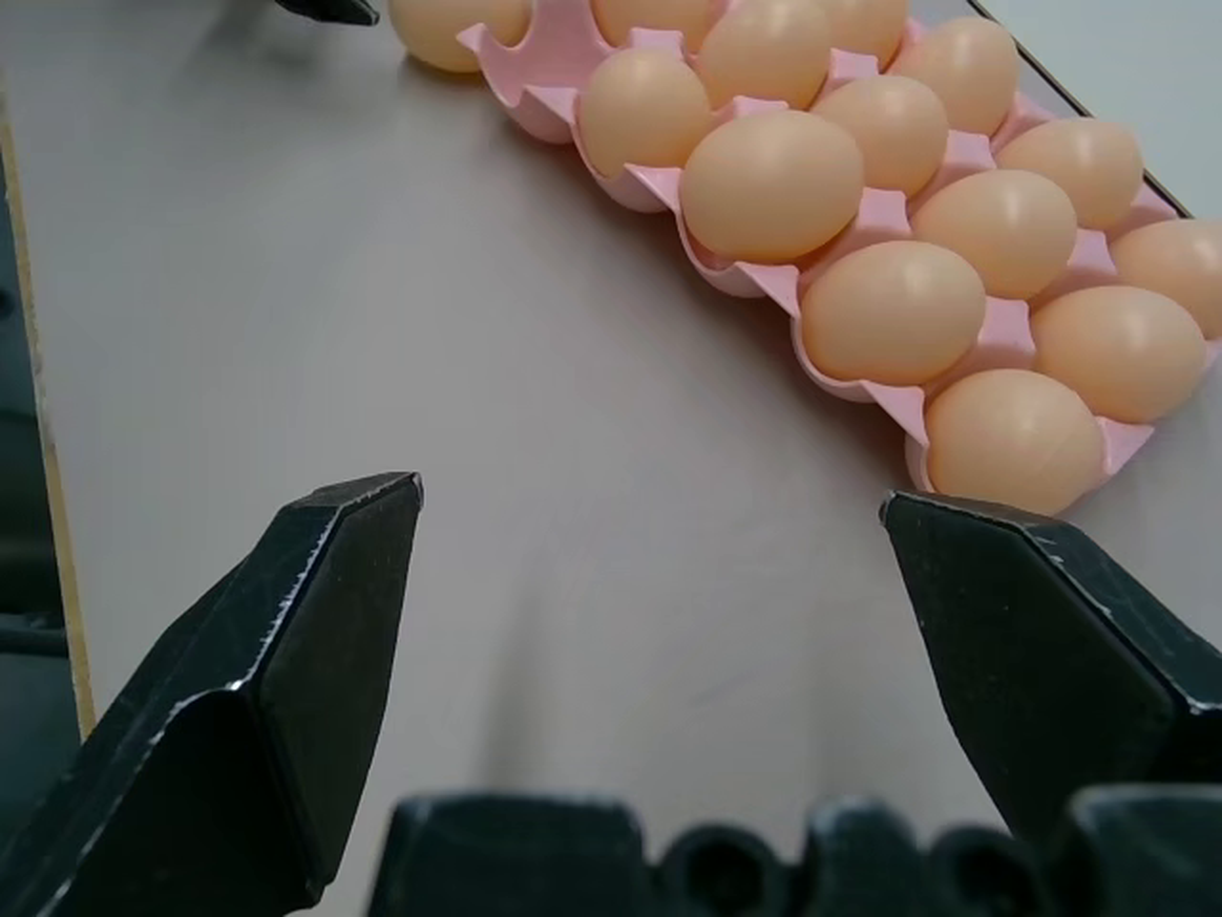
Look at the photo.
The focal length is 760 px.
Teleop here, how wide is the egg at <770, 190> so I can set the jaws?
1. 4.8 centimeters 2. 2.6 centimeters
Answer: 1. 4.8 centimeters
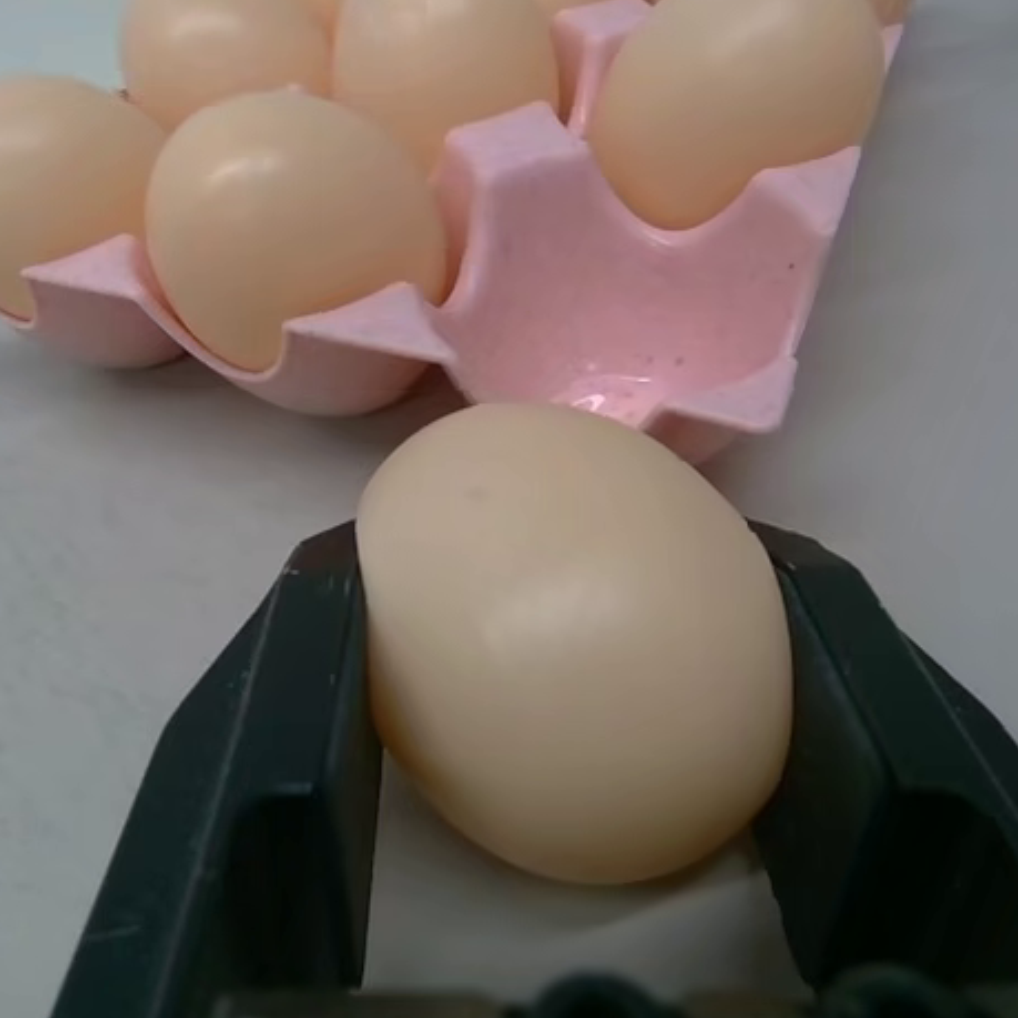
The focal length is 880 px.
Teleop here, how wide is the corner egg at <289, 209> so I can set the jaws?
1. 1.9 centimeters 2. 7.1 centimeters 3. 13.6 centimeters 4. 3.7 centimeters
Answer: 4. 3.7 centimeters
